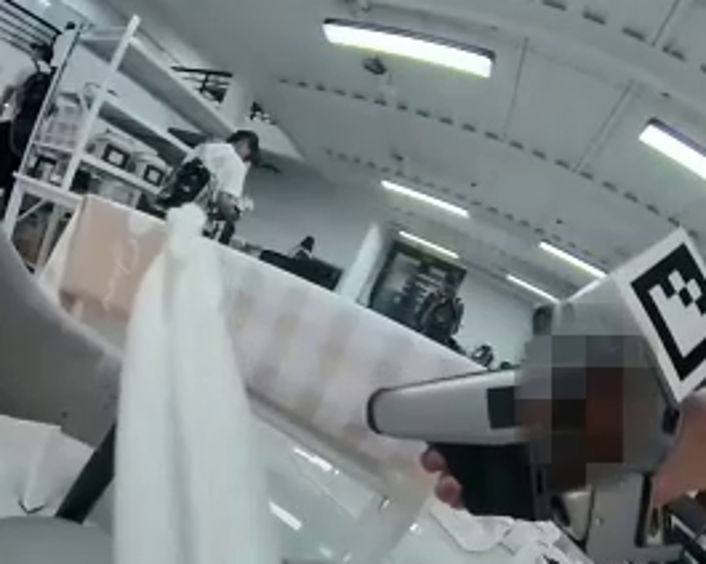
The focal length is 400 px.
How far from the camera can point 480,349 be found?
6.16m

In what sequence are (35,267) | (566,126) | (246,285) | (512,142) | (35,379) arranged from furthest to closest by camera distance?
(512,142) > (566,126) > (35,267) > (246,285) > (35,379)

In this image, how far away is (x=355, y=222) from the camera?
6075 millimetres

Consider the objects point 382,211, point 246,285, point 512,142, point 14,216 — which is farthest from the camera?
point 382,211

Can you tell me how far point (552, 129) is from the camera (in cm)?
358.4

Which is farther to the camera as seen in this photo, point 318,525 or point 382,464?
point 318,525

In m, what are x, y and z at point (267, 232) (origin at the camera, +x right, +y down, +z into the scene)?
(-1.231, -0.756, 5.980)

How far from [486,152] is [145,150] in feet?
11.20

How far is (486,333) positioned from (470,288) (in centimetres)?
71.4

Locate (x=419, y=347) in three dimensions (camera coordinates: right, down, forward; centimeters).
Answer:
(8.2, 7.7, 49.6)

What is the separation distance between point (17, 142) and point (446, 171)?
15.648 ft

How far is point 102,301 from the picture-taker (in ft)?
1.98

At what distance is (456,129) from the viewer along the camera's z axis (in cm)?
424.9

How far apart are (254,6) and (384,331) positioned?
3700mm

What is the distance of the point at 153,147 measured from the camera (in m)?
3.18

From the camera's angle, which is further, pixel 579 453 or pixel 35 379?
pixel 35 379

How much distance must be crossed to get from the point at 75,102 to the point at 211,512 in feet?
10.43

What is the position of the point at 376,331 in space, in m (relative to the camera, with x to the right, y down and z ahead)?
(0.031, 0.060, 0.507)

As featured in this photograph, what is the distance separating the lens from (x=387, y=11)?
9.342ft

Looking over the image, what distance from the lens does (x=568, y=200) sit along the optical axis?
463.6cm

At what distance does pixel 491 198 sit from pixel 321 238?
2.36m

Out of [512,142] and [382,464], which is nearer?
[382,464]

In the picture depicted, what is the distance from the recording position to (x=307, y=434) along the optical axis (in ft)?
1.77
